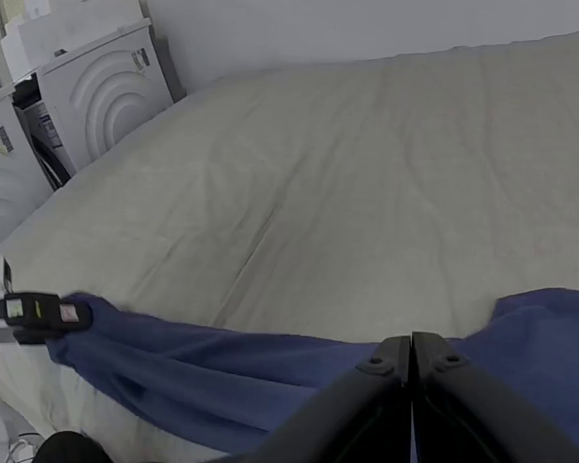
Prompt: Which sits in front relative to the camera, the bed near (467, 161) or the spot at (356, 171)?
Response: The bed near (467, 161) is closer.

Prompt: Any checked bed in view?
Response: No.

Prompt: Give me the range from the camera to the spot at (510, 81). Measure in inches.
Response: That's 24.9 inches.

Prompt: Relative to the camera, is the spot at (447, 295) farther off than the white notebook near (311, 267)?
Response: No white notebook in view, so I can't say.

